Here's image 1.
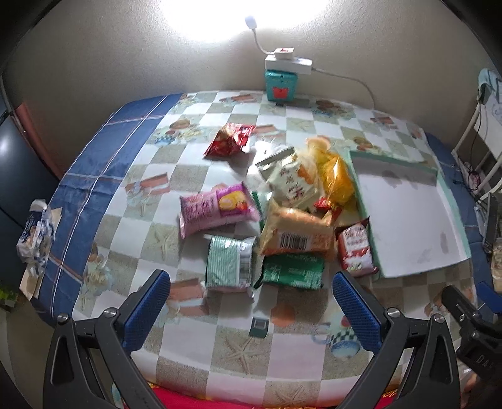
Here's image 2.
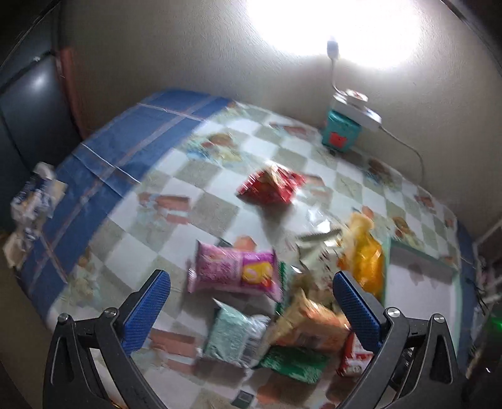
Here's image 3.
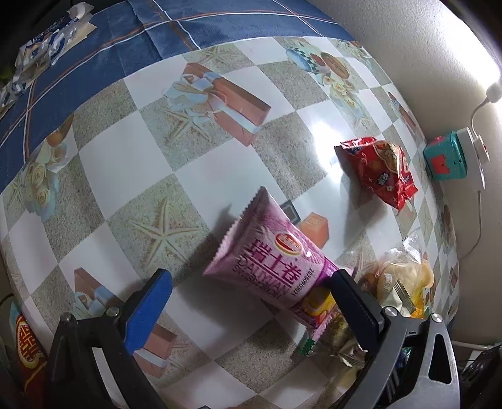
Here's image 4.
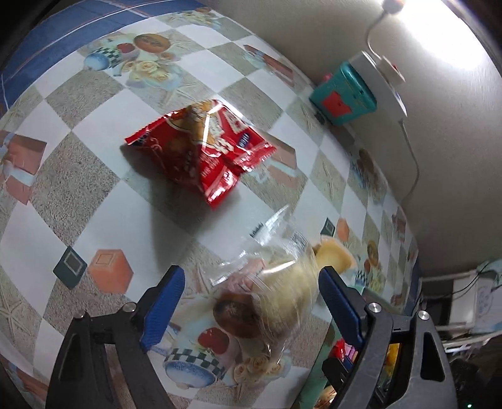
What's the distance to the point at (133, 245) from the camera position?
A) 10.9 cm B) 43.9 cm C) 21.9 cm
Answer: A
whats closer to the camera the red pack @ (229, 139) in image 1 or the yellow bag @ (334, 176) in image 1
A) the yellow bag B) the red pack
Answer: A
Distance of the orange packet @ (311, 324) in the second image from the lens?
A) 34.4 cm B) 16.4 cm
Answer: B
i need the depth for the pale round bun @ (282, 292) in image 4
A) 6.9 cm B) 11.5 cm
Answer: B
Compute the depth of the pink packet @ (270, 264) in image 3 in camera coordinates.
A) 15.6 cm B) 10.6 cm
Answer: B
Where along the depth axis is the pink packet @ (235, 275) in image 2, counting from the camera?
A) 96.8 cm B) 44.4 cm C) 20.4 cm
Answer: C
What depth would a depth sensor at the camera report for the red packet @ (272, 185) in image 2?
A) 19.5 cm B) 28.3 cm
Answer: B
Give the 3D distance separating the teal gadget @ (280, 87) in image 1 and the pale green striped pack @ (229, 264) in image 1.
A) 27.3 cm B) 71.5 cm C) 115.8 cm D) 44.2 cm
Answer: D
